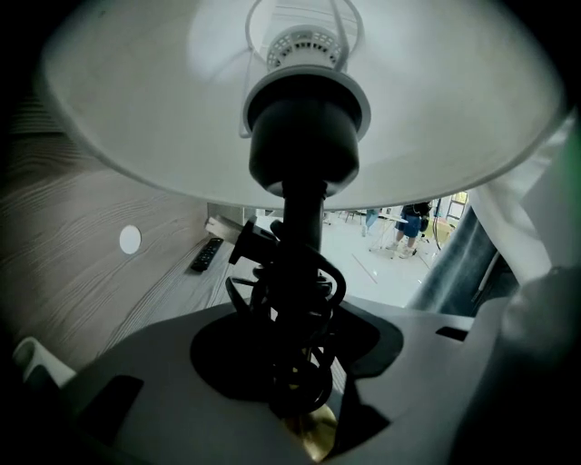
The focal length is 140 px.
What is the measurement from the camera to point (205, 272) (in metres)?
0.28

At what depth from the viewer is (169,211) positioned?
0.25 metres

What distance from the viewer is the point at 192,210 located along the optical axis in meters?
0.34

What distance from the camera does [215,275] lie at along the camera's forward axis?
0.28 m

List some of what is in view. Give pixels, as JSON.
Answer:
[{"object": "black cord", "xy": [291, 299]}]

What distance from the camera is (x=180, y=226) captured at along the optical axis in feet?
0.98

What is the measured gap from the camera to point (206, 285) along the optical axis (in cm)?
24.8

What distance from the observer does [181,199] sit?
0.29 meters

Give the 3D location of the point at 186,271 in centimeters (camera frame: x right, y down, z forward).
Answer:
(-24.9, 9.3, 26.9)

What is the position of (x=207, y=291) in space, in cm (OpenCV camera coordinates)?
(-16.9, 12.1, 23.5)

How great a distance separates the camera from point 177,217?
28.4 centimetres
